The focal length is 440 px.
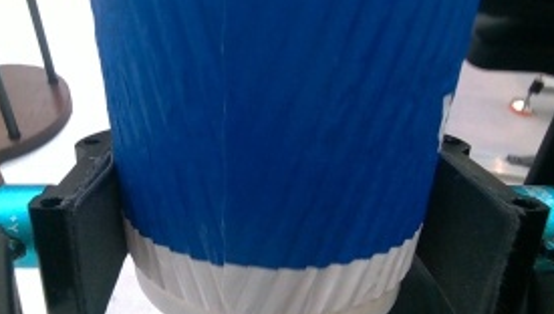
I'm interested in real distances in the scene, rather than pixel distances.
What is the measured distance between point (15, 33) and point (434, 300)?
16.97 inches

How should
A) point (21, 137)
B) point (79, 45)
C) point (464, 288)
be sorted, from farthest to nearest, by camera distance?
point (79, 45) → point (21, 137) → point (464, 288)

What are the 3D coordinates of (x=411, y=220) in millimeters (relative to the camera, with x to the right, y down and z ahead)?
(24, 12, 83)

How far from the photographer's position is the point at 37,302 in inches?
7.95

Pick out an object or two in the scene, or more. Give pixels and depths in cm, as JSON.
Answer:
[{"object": "blue wall", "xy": [274, 93], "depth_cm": 6.1}]

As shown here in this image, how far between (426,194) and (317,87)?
36 millimetres

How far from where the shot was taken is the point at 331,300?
80mm

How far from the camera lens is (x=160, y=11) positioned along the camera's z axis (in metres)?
0.06

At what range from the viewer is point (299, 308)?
7.9 centimetres

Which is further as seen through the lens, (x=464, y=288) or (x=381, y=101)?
(x=464, y=288)

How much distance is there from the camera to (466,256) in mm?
86

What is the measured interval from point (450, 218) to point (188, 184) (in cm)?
5.3

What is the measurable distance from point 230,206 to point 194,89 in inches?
0.76

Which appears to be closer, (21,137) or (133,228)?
(133,228)

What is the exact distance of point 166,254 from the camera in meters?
0.08

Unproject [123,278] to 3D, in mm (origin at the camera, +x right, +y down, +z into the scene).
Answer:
(-79, 63, 218)

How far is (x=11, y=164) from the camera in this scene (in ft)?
0.87

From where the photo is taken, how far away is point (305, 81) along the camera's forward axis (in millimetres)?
61
